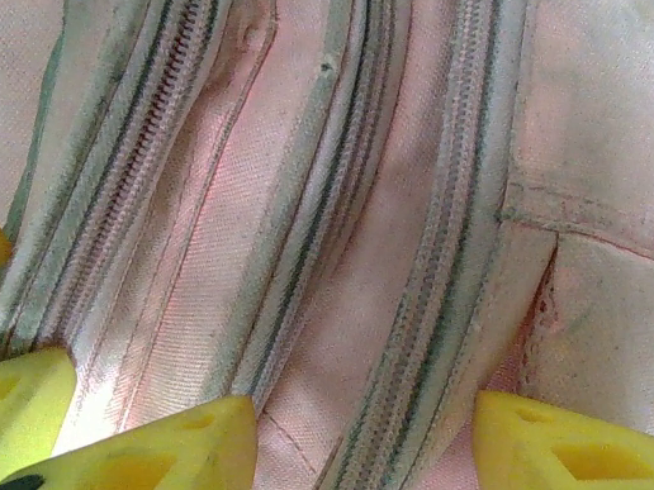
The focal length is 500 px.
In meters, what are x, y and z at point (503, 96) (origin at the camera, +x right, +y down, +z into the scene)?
(0.031, -0.026, 0.085)

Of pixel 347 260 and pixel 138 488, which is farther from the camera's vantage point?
pixel 347 260

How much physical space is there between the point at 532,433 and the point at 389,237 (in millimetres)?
43

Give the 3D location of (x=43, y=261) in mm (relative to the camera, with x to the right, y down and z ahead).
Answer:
(-58, 3, 106)

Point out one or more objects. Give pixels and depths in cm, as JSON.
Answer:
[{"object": "backpack", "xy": [369, 118], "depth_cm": 9.4}]

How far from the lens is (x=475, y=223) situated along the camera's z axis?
0.09m

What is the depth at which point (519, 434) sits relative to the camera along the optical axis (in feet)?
0.24

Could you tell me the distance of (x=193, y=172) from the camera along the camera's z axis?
10.7 cm

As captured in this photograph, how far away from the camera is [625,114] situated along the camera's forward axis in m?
0.09

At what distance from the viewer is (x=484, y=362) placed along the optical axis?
89mm

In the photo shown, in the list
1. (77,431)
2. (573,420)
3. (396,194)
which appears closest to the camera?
(573,420)

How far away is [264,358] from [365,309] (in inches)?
0.91

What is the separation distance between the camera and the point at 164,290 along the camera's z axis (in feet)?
0.36

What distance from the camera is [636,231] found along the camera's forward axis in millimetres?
89

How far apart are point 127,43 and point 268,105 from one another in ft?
0.09

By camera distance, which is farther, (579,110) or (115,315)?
(115,315)

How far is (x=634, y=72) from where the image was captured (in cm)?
9.3

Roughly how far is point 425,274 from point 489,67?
0.127ft
